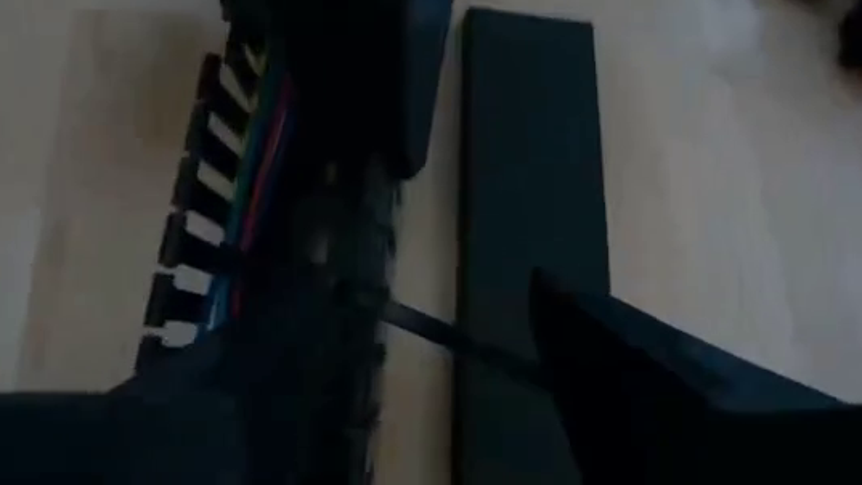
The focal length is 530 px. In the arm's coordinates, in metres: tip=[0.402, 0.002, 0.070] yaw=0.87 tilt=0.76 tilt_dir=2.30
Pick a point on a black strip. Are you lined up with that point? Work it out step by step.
Black strip: pixel (472, 347)
Spot straight below the gripper: (384, 334)
Gap right in the image: about 0.027 m
Gap up in the image: about -0.004 m
Image right, in the arm's axes = (cos(yaw), sin(yaw)) = (cos(0.87), sin(0.87)) = (0.645, 0.764)
Image up, in the arm's axes = (-sin(yaw), cos(yaw)) = (-0.764, 0.645)
Move = gap right * image right + gap up * image up = 0.027 * (0.645, 0.764) + (-0.004) * (-0.764, 0.645) = (0.020, 0.018) m
Target = tip + move = (0.402, 0.002) + (0.020, 0.018) = (0.422, 0.020) m
Length of the move = sqrt(0.020^2 + 0.018^2) = 0.027 m
Lined up (within 0.02 m)? 0.027 >= 0.02, so no
